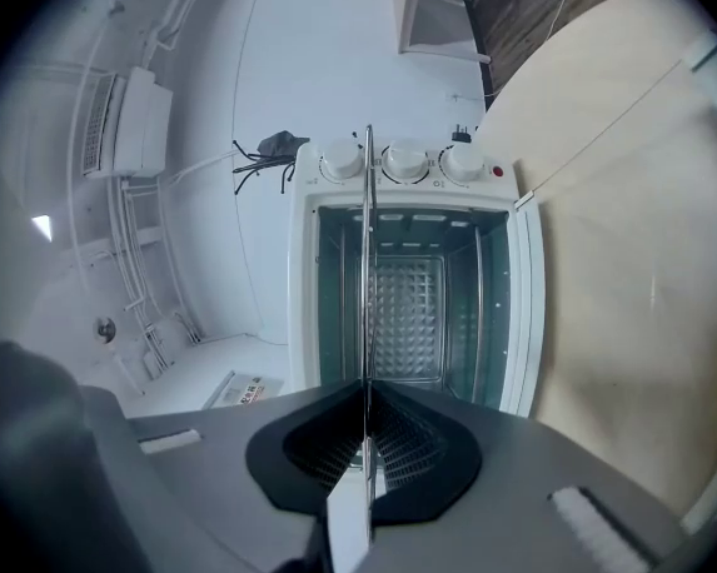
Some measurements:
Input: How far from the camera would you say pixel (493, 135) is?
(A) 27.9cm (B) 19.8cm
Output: (B)
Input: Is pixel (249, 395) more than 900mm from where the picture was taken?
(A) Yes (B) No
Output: (A)
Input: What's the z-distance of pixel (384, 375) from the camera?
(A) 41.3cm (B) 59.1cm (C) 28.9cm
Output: (A)
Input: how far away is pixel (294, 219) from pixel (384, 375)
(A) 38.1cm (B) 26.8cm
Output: (A)
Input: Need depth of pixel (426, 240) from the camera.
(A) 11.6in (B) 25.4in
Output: (A)
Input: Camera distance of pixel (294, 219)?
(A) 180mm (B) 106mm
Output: (A)
